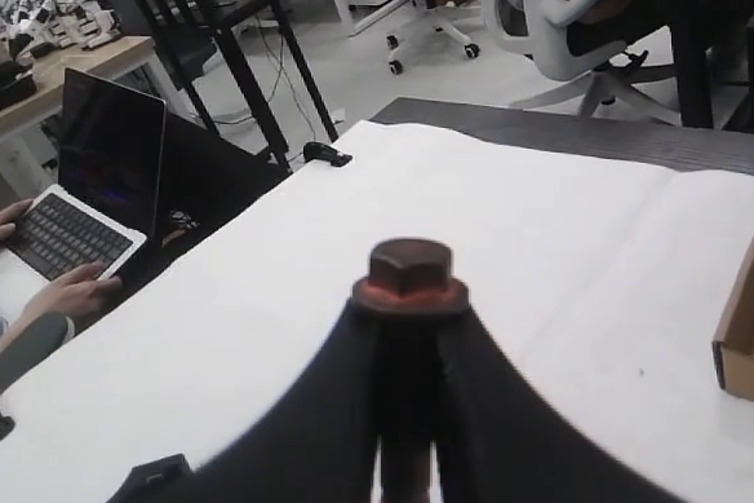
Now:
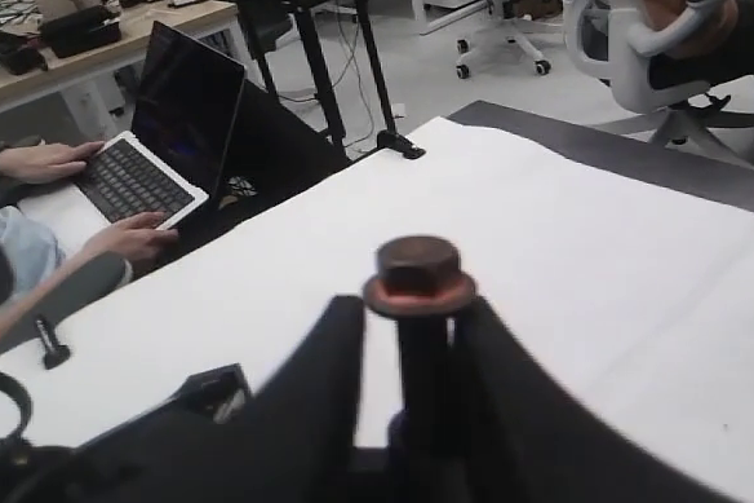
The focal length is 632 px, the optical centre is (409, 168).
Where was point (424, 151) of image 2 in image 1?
[350, 157]
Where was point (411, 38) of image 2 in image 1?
[340, 41]
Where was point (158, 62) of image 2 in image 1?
[77, 110]
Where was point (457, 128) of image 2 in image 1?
[380, 129]
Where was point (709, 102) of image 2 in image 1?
[629, 60]
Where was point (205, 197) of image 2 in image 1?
[144, 238]
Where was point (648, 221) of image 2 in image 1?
[563, 190]
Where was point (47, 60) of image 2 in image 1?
out of view
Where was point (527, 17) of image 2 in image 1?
[450, 4]
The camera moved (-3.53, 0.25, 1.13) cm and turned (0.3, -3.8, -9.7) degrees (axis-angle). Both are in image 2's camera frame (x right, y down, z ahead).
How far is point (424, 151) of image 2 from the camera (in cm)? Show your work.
Same point in image 1: (350, 157)
Lens distortion: small
Corrected for the turn = (350, 157) rotated by (-0.3, 3.8, 9.7) degrees = (394, 154)
Parallax in x = 394 - 424 = -30 px
Pixels from centre = 394 - 409 = -15 px
Depth = (focal length · move right - pixels from centre · move ahead) / parallax = (632 · (-3.53) - (-15) · 1.13) / (-30) = (-2230.96 - (-16.95)) / (-30) = -2214.01 / (-30) = 73.8 cm
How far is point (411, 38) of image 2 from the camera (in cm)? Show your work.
Same point in image 1: (340, 41)
Lens distortion: small
Corrected for the turn = (340, 41) rotated by (-0.3, 3.8, 9.7) degrees = (404, 39)
Parallax in x = 404 - 411 = -7 px, too small to triangulate
Estimated depth ≈ 366.7 cm
